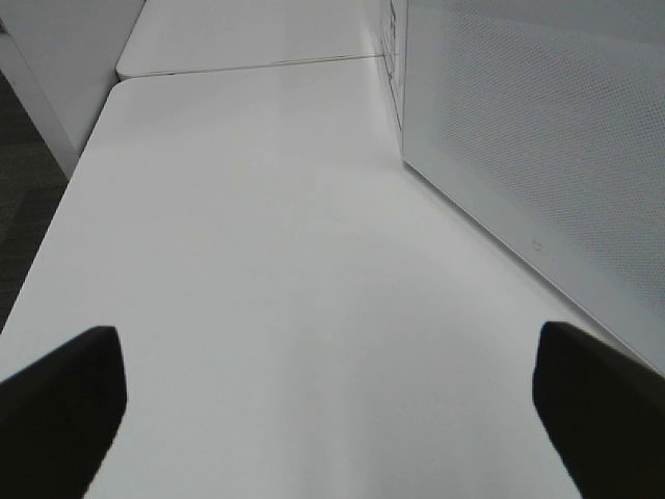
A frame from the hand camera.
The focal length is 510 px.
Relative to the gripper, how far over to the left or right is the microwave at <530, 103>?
14.1 centimeters right, roughly.
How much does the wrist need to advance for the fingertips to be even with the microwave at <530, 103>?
Roughly 25.7 centimeters.
